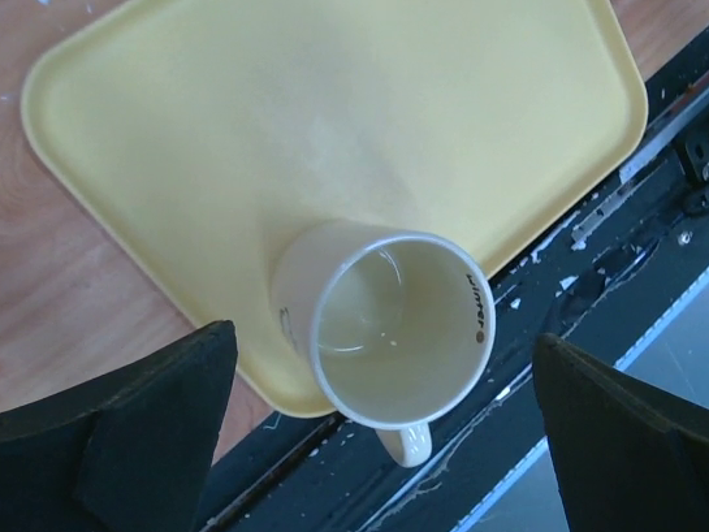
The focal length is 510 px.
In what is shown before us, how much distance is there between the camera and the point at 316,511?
1.002ft

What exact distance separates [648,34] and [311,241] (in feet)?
0.91

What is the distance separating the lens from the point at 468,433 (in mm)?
331

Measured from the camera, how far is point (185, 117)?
0.25 m

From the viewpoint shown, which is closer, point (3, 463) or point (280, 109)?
point (3, 463)

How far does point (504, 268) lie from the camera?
325 millimetres

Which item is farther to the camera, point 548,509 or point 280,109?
point 548,509

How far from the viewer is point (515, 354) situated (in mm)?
335

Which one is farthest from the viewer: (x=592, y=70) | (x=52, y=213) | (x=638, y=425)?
(x=592, y=70)

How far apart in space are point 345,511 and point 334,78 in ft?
0.83

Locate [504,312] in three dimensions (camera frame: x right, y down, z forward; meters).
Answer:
(0.099, 0.031, 0.329)

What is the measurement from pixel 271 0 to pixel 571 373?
0.751ft

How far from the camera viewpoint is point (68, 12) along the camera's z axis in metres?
0.23

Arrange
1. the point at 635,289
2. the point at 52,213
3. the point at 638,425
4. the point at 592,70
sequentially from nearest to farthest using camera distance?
1. the point at 638,425
2. the point at 52,213
3. the point at 592,70
4. the point at 635,289

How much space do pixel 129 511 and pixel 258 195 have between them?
19.4cm

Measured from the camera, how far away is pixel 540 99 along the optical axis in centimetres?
31.0

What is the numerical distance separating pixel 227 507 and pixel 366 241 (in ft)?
0.63

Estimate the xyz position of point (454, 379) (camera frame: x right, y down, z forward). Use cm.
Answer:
(4.4, 4.9, 21.8)

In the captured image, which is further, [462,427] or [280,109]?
[462,427]

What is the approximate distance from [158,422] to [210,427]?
0.03m

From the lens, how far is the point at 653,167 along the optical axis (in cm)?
35.2

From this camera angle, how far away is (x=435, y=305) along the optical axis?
0.835ft

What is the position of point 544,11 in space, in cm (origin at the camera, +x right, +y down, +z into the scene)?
(11.5, -15.5, 30.2)
